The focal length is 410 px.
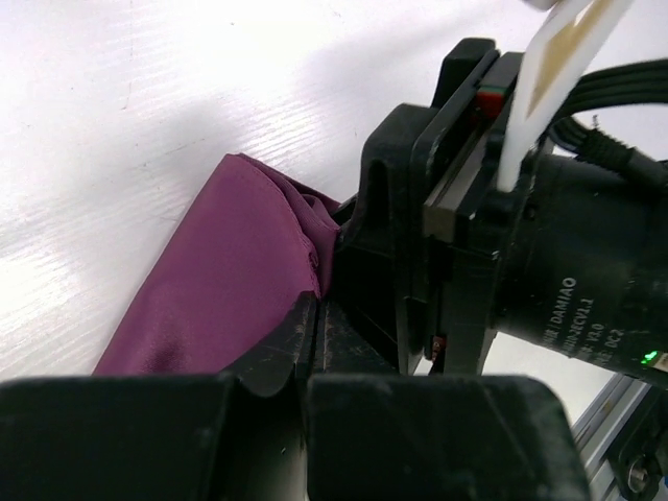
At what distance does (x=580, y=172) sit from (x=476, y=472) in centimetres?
10.0

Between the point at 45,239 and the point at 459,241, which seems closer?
the point at 459,241

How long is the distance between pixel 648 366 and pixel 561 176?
51 millimetres

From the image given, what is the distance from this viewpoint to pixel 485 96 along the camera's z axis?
99 millimetres

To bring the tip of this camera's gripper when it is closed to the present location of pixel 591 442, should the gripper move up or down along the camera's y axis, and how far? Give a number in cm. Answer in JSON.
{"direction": "down", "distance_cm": 14.1}

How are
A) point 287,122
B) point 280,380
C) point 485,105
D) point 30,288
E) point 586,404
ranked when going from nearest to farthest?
point 280,380 < point 485,105 < point 30,288 < point 287,122 < point 586,404

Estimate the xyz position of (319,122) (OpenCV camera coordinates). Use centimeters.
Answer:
(-0.9, -7.2, 22.1)

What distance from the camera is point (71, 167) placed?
0.167 m

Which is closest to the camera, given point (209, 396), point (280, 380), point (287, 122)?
point (209, 396)

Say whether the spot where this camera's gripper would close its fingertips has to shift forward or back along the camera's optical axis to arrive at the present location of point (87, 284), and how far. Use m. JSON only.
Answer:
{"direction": "forward", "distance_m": 0.020}

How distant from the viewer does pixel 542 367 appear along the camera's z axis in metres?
0.311

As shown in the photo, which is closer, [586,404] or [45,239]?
[45,239]

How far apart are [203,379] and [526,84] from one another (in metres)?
0.080

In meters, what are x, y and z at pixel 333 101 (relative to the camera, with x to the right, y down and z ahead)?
(-0.002, -0.085, 0.225)

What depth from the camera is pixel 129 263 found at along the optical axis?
17.7 cm

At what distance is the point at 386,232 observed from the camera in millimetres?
118

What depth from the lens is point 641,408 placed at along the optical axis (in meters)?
0.374

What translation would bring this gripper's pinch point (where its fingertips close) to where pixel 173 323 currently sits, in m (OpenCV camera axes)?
(-0.059, 0.010, 0.013)

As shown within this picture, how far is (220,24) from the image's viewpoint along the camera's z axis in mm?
196

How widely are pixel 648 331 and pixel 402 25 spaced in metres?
0.223

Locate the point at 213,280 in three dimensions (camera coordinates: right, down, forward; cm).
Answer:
(-5.0, 1.0, 16.5)

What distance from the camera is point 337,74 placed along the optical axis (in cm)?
22.6

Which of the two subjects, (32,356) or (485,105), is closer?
(485,105)

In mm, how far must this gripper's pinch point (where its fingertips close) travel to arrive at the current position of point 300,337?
51

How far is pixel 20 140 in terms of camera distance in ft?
0.522

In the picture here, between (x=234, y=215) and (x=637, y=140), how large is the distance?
397 millimetres

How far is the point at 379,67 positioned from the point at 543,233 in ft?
0.577
